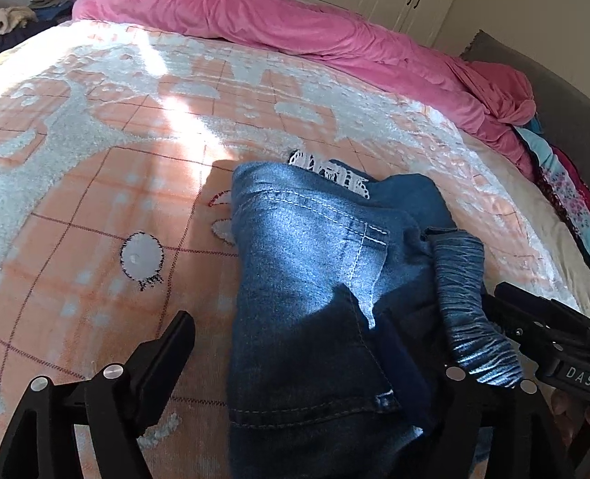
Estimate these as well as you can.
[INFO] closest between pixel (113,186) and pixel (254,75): pixel (113,186)
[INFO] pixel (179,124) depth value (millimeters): 227
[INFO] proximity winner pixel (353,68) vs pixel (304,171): pixel (304,171)
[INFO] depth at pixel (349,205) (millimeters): 140
